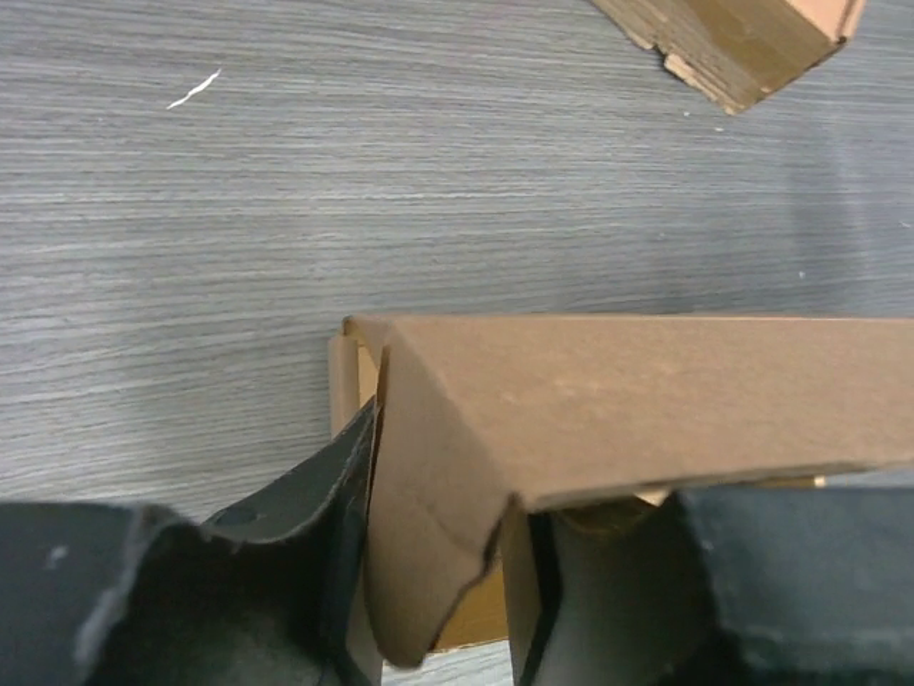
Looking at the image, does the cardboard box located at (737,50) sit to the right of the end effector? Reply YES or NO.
YES
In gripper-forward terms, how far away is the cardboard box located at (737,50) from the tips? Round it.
0.20 metres.
